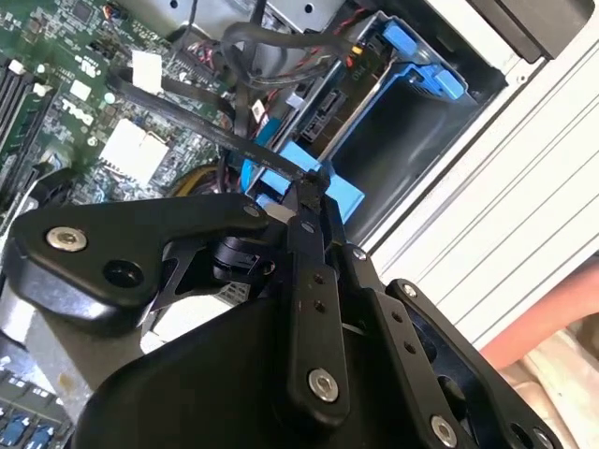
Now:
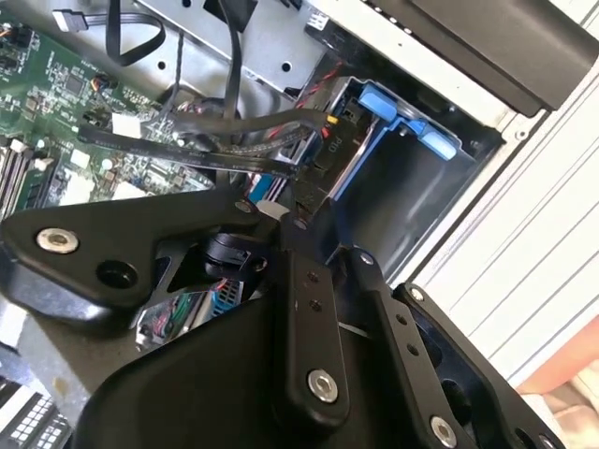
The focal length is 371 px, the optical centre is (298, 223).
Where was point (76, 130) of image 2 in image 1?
[80, 61]
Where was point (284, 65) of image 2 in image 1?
[307, 7]
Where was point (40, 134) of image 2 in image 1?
[40, 59]
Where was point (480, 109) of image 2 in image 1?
[490, 51]
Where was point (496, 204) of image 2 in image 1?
[475, 177]
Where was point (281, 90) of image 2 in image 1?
[301, 30]
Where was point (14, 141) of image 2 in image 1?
[13, 62]
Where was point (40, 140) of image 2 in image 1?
[40, 65]
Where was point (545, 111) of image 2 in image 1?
[543, 59]
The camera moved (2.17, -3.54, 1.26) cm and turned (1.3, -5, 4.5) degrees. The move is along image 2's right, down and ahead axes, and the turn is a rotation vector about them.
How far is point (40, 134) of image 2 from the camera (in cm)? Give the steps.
Match in image 1: (40, 59)
Lens distortion: small
Corrected for the turn = (40, 59) rotated by (-1.3, 5, -4.5) degrees = (77, 96)
Disparity in y = 96 − 134 = -38 px
Pixels from centre = 96 − 223 = -127 px
Depth = (focal length × move down − pixels from centre × move ahead) / disparity = (371 × (-3.54) − (-127) × 1.26) / (-38) = (-1313.34 − (-160.02)) / (-38) = -1153.32 / (-38) = 30.4 cm
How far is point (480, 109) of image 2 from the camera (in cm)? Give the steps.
Match in image 1: (490, 51)
Lens distortion: small
Corrected for the turn = (490, 51) rotated by (-1.3, 5, -4.5) degrees = (516, 37)
Disparity in y = 37 − 109 = -72 px
Pixels from centre = 37 − 223 = -186 px
Depth = (focal length × move down − pixels from centre × move ahead) / disparity = (371 × (-3.54) − (-186) × 1.26) / (-72) = (-1313.34 − (-234.36)) / (-72) = -1078.98 / (-72) = 15.0 cm
